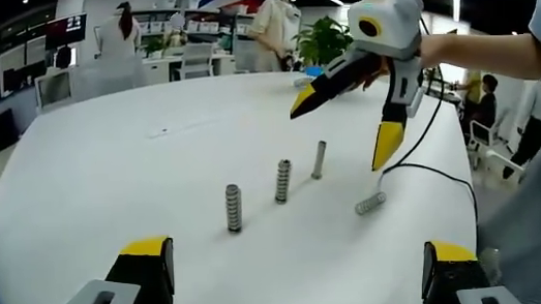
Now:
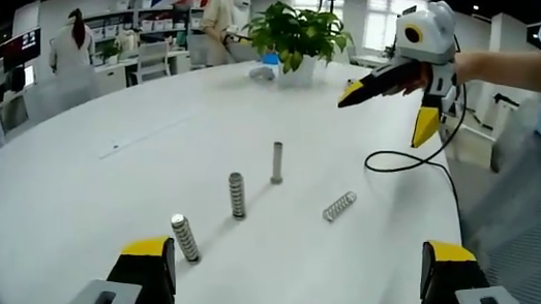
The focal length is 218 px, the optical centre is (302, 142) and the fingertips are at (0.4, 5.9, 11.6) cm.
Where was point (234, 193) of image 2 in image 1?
[280, 178]
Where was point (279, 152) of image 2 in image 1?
[323, 150]
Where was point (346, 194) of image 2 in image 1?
[377, 194]
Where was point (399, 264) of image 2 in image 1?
[409, 266]
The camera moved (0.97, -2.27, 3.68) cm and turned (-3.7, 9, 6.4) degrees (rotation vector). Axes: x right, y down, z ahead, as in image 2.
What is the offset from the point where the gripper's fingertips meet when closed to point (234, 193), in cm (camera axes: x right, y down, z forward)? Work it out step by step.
Match in image 1: (280, 178)
Lens distortion: too large to triangulate
Depth ≈ 20.9 cm
Right of the camera ≈ -6.9 cm
Down from the camera ≈ 5.2 cm
From the fingertips = (right, down, depth) − fingertips = (-6.9, 5.2, 20.9) − (0.4, 5.9, 11.6) = (-7.3, -0.7, 9.3) cm
Between the fingers? no
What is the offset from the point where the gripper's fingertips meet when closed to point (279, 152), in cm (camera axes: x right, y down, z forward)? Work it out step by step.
Match in image 1: (323, 150)
Lens distortion: small
Corrected for the turn = (323, 150) rotated by (3.7, -9, -6.4) degrees = (289, 135)
Parallax in y = 135 − 152 = -17 px
Pixels from centre = 135 − 142 = -7 px
Depth = (focal length × move down − pixels from centre × move ahead) / parallax = (218 × (-2.27) − (-7) × 3.68) / (-17) = (-494.86 − (-25.76)) / (-17) = -469.1 / (-17) = 27.6 cm
Right of the camera = (x − centre x) × depth / focal length = (279 − 302) × 27.6 / 218 = -2.9 cm
Down from the camera = (y − centre y) × depth / focal length = (152 − 142) × 27.6 / 218 = 1.3 cm
From the fingertips = (right, down, depth) − fingertips = (-2.9, 1.3, 27.6) − (0.4, 5.9, 11.6) = (-3.3, -4.6, 16.0) cm
Between the fingers? no
